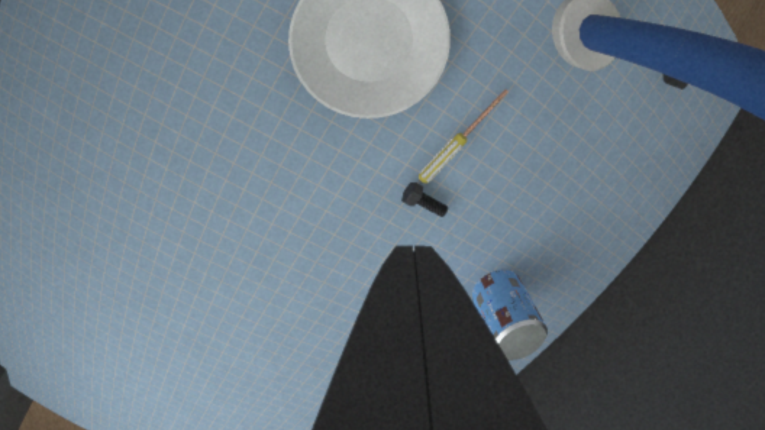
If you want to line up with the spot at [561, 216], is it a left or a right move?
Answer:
right
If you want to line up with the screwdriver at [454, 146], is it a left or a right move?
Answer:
right
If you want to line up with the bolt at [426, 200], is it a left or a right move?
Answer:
right
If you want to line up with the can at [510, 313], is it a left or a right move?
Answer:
right
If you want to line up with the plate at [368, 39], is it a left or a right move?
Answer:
left
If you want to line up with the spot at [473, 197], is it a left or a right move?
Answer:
right
